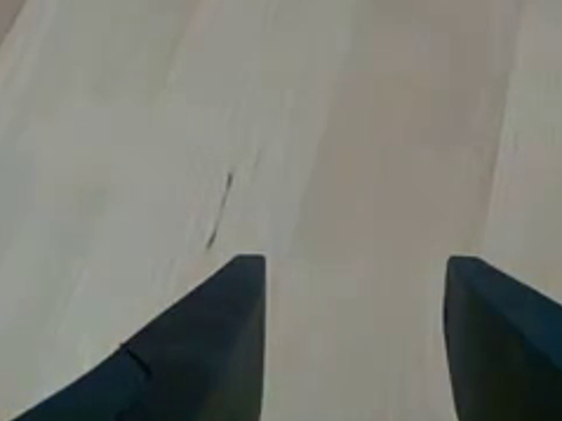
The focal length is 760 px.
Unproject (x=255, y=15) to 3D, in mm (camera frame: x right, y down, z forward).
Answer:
(-7, -56, 216)

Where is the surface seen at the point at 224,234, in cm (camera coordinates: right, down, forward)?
(-1.4, 0.6, 18.9)

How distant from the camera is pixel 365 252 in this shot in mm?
190

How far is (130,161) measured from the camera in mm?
194

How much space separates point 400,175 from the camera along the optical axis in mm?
200

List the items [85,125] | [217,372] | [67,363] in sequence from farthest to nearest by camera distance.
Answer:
[85,125] > [67,363] > [217,372]

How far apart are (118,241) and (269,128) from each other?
4.9 cm

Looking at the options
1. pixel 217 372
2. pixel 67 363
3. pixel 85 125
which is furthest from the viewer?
pixel 85 125

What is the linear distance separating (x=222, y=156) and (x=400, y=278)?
55mm

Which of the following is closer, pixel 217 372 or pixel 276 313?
pixel 217 372

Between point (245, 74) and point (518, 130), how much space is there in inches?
3.01

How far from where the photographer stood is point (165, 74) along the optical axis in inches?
8.09

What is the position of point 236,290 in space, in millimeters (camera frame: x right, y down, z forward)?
(-6, 10, 96)

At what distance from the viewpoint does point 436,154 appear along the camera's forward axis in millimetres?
204

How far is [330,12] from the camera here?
0.22 metres

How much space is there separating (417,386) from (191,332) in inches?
4.29

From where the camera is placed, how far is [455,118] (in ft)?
0.68

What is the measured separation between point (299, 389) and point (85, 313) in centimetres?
5.2

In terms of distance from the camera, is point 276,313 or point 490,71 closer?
point 276,313

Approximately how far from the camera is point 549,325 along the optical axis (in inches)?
3.36

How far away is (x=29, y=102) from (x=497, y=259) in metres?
0.13

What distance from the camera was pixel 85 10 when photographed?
211 mm

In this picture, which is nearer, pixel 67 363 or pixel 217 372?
pixel 217 372
